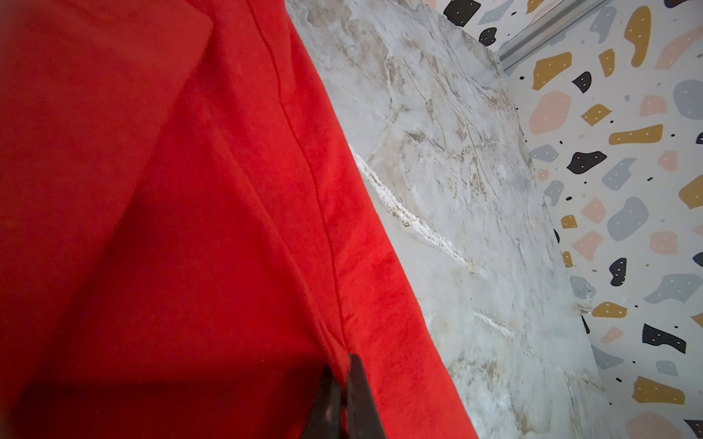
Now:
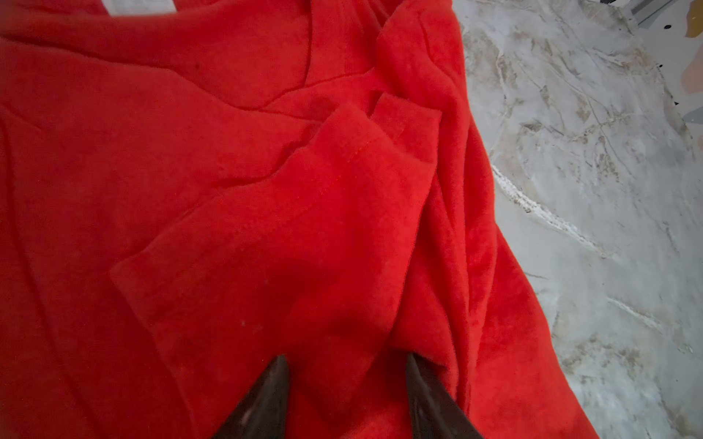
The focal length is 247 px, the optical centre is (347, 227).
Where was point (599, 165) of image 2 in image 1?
[472, 183]
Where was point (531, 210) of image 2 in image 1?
[409, 224]
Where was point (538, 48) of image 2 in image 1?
[426, 62]
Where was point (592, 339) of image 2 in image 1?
[460, 358]
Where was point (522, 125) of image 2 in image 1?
[406, 133]
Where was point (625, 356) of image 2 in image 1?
[486, 369]
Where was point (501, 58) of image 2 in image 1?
[390, 60]
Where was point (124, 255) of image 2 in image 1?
out of view
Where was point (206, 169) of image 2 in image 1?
out of view
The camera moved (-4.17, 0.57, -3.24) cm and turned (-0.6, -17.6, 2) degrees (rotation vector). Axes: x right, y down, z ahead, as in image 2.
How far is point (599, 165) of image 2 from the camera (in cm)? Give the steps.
Same point in image 1: (472, 183)
Lens distortion: small
Corrected for the turn = (472, 183) rotated by (0.6, 17.6, -2) degrees = (587, 162)
Shift in x = 587 - 599 = -12 px
Pixels from centre = 587 - 347 = 240 px
Depth = (focal length × move right - pixels from centre × move ahead) / shift = (247 × (-4.17) - 240 × (-3.24)) / (-12) = (-1029.99 - (-777.6)) / (-12) = -252.39 / (-12) = 21.0 cm
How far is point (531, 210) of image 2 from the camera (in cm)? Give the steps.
Same point in image 1: (409, 224)
Lens distortion: small
Corrected for the turn = (409, 224) rotated by (0.6, 17.6, -2) degrees = (499, 217)
Shift in x = 499 - 531 = -32 px
Pixels from centre = 499 - 347 = 152 px
Depth = (focal length × move right - pixels from centre × move ahead) / shift = (247 × (-4.17) - 152 × (-3.24)) / (-32) = (-1029.99 - (-492.48)) / (-32) = -537.51 / (-32) = 16.8 cm
